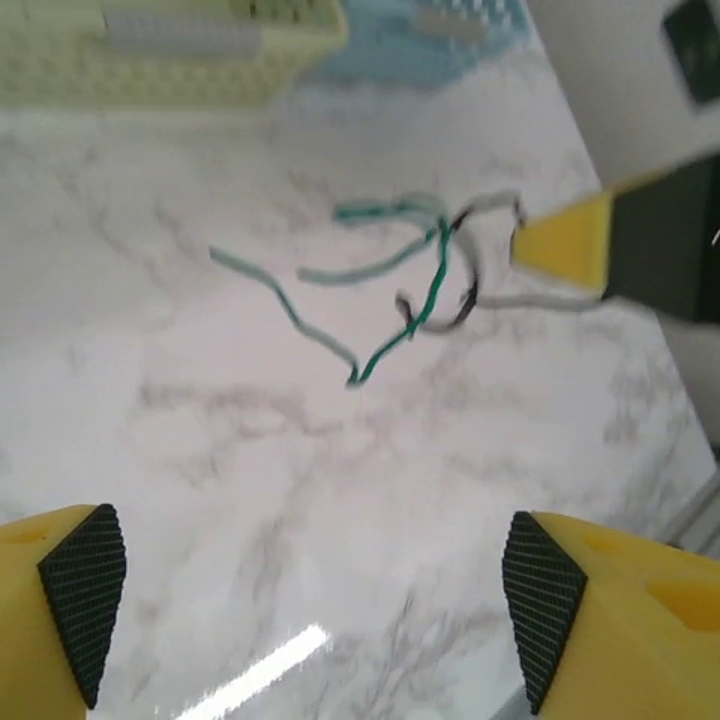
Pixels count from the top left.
### Does the blue basket @ x=426, y=44 have to be shifted right or left in the frame to come in line with the gripper?
left

### When the pale green basket @ x=14, y=53 is the comparison point, does the blue basket @ x=426, y=44 sit farther from the camera or closer to it?
farther

### In the camera image, which side of the pale green basket @ x=14, y=53 is the gripper on: left or right?
right

